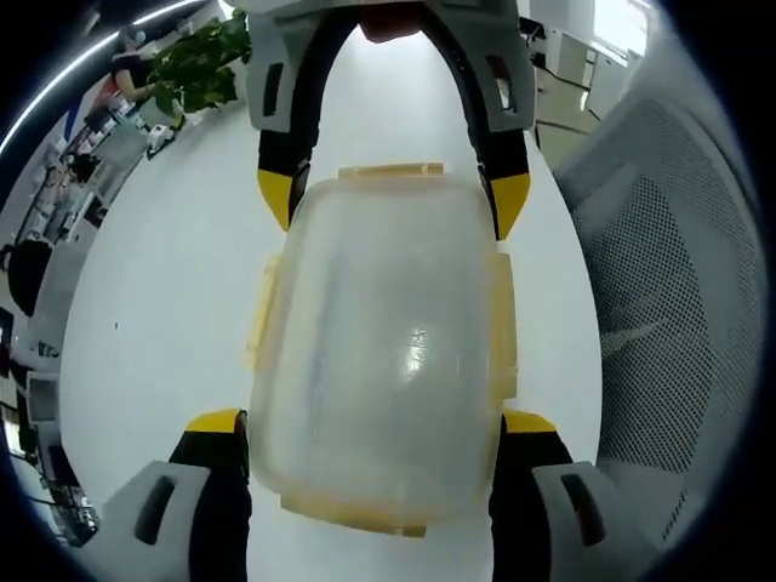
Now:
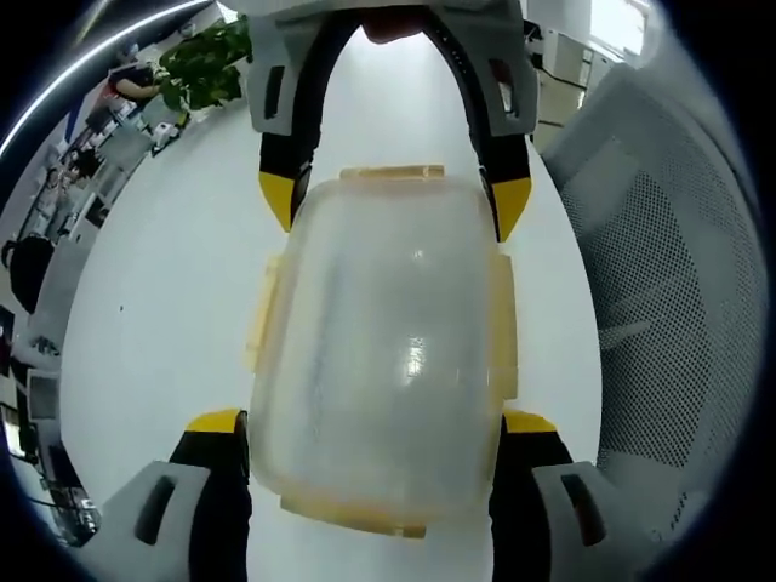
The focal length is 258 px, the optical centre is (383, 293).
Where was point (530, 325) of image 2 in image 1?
[529, 352]
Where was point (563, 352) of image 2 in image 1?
[562, 378]
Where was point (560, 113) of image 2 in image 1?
[563, 113]
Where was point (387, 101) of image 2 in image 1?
[385, 102]
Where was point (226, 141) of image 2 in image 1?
[220, 145]
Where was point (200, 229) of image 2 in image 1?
[194, 241]
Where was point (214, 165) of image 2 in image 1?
[208, 171]
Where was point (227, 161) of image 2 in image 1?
[221, 168]
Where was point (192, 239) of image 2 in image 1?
[186, 251]
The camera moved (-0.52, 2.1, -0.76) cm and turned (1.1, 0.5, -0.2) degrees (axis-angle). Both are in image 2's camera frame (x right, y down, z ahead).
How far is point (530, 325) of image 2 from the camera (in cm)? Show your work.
In image 1: (529, 352)
Lens distortion: too large to triangulate
Depth ≈ 16.2 cm
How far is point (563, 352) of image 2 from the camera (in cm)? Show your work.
In image 1: (562, 378)
Lens distortion: too large to triangulate
Depth ≈ 15.0 cm
